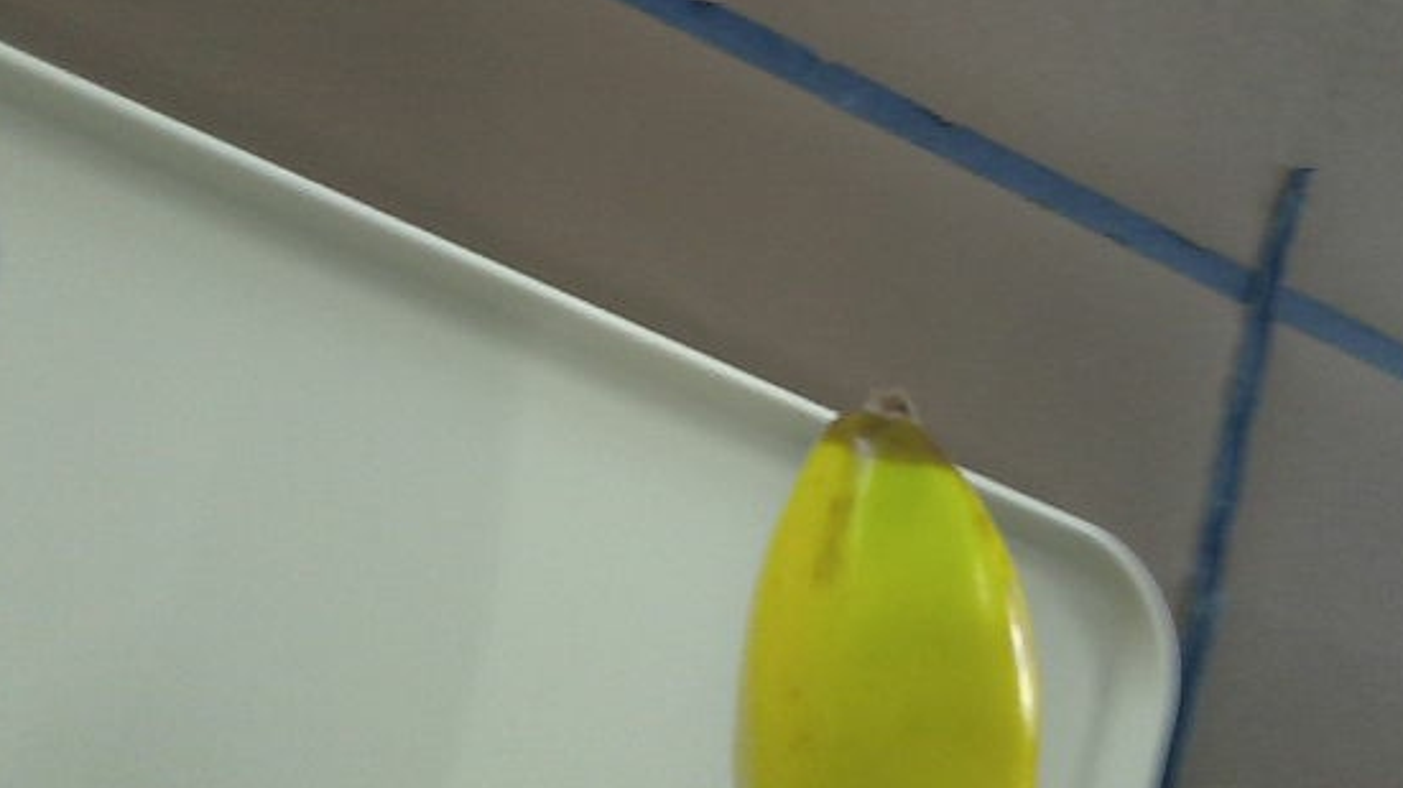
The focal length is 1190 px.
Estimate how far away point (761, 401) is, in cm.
25.1
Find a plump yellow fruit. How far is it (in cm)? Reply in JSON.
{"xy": [886, 710], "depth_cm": 13.1}
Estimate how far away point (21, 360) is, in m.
0.207
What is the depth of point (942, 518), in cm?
14.1
